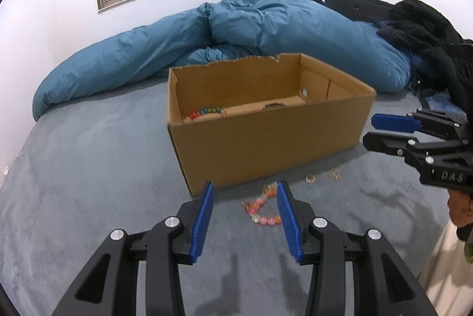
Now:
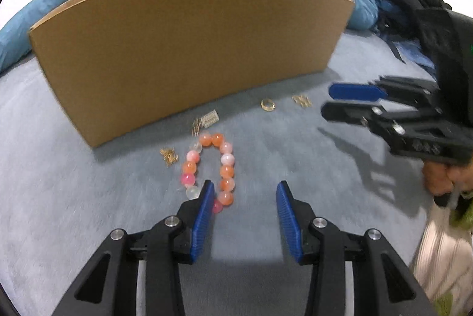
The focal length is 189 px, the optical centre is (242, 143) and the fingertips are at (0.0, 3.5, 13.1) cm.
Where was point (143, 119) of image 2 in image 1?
[230, 182]
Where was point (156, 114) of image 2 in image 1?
[237, 179]
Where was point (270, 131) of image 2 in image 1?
[310, 196]
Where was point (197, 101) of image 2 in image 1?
[265, 174]
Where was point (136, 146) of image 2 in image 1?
[224, 199]
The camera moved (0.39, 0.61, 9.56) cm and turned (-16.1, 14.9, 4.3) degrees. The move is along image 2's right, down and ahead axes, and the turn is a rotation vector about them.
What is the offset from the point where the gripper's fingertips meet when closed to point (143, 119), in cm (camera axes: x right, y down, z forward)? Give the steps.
In image 1: (230, 182)
Lens distortion: too large to triangulate
Depth by eye ≈ 13.8 cm
Right of the camera ≈ -8.1 cm
Down from the camera ≈ -1.9 cm
Offset = (right, down, depth) - fingertips = (-8.1, -1.9, 13.8) - (0.0, 3.5, 13.1) = (-8.1, -5.4, 0.7) cm
Would the fingertips close on that exact spot? no
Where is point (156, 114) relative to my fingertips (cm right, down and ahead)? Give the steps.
In image 1: (237, 179)
Lens distortion: too large to triangulate
Depth by eye ≈ 14.3 cm
Right of the camera ≈ -7.2 cm
Down from the camera ≈ -2.4 cm
Offset = (right, down, depth) - fingertips = (-7.2, -2.4, 14.3) - (0.0, 3.5, 13.1) = (-7.2, -5.9, 1.2) cm
Would the fingertips close on that exact spot? no
